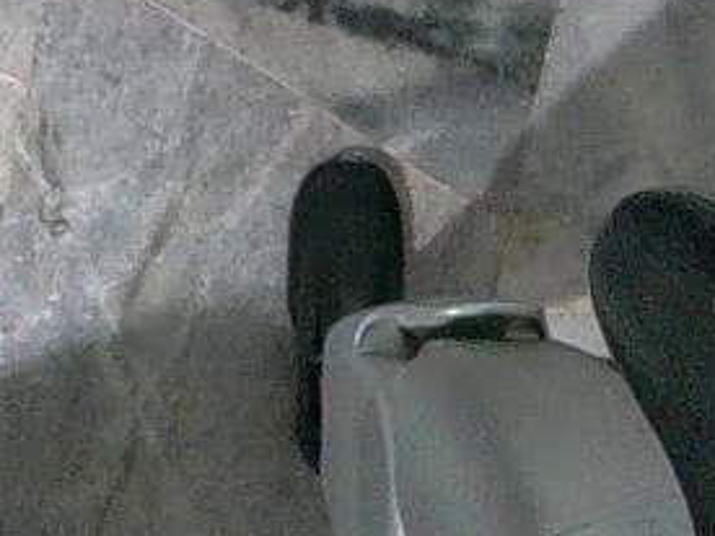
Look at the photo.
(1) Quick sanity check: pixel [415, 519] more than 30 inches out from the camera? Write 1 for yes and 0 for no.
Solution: 0
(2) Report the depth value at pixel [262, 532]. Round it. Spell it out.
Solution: twenty-six inches
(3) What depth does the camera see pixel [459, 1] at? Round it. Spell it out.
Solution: twenty-five inches
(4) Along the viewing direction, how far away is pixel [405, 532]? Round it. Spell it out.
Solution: thirteen inches
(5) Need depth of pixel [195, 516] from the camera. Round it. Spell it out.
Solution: twenty-six inches
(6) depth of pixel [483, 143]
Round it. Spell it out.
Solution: twenty-six inches
